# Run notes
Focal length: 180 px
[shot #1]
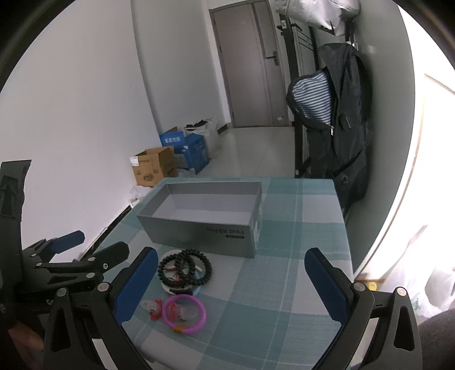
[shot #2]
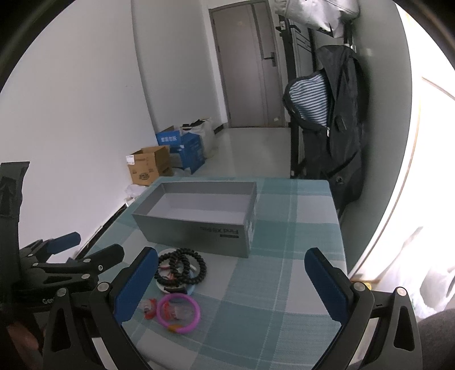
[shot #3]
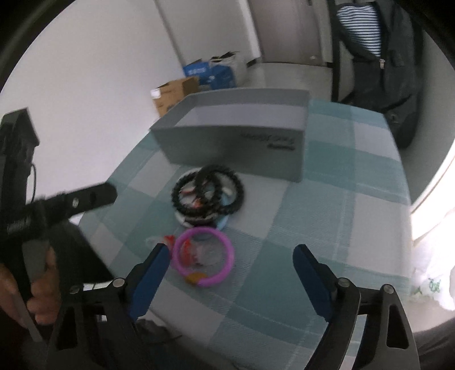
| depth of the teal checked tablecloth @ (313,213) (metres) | 0.146 |
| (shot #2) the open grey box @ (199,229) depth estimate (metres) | 0.216 |
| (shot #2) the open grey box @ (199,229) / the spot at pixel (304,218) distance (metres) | 0.169 |
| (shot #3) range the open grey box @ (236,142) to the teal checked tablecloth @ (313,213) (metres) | 0.096 |
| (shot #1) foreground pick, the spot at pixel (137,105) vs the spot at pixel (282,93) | spot at pixel (137,105) |
